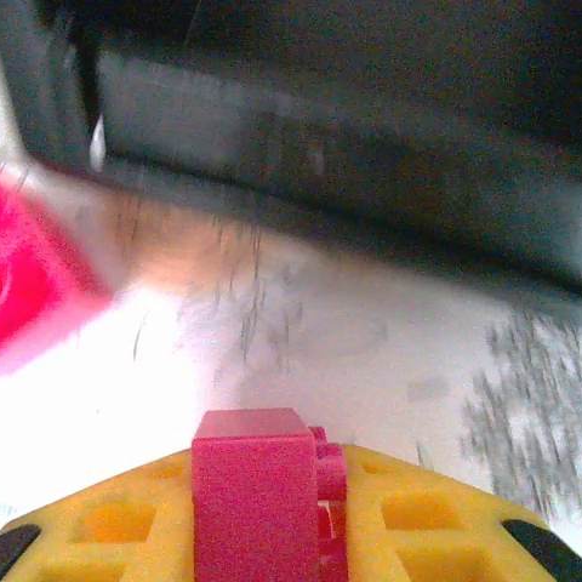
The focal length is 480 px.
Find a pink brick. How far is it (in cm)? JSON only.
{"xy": [252, 455], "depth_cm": 7.5}
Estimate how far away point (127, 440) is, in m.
0.110
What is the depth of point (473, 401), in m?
0.107
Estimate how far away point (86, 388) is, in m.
0.112
